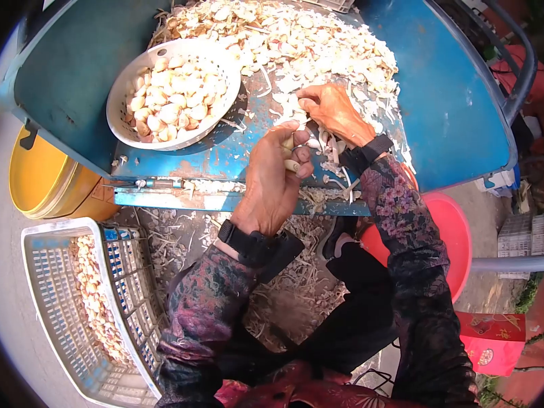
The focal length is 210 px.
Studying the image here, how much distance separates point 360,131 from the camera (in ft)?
0.827

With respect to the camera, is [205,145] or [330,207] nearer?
[205,145]

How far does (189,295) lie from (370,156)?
27.2 cm

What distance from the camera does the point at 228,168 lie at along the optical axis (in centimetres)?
31.4

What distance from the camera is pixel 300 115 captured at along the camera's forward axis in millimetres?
350

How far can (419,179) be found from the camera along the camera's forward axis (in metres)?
0.378

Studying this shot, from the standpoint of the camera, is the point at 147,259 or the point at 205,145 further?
the point at 147,259

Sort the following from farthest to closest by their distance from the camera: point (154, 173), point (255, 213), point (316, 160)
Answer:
point (316, 160), point (154, 173), point (255, 213)

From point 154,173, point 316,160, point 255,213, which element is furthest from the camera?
point 316,160

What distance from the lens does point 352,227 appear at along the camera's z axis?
668 millimetres

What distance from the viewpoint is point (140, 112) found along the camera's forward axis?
0.841 feet

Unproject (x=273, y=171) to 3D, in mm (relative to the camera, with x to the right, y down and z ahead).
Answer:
(2, -32, 207)

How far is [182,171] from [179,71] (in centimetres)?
17.9

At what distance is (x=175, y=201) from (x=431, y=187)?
0.510 metres

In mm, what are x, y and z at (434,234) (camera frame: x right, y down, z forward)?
(213, 43, 214)

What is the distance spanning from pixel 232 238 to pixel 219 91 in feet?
0.790

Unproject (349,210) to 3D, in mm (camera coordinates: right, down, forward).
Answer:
(142, 12, 368)

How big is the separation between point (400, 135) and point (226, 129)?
15.24 inches

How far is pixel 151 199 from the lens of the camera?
11.79 inches

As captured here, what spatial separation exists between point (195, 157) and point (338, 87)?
247 mm

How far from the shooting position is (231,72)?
0.294m

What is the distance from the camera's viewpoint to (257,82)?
1.163 ft
